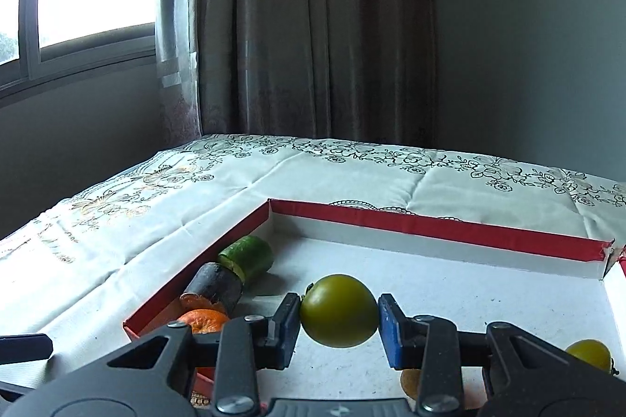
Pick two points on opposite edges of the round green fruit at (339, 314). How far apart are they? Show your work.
True span ≈ 2.8 cm
Edge pixels: (339, 274), (339, 348)
Apparent span = 348 - 274 = 74 px
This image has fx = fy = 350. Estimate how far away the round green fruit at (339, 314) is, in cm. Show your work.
Distance from the camera = focal length * true span / apparent span = 350 * 2.8 / 74 = 13.2 cm
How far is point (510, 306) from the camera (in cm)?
22.5
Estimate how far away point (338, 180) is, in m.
0.442
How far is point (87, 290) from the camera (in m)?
0.251
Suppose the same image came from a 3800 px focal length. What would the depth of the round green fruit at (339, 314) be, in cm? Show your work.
Distance from the camera = focal length * true span / apparent span = 3800 * 2.8 / 74 = 143.8 cm
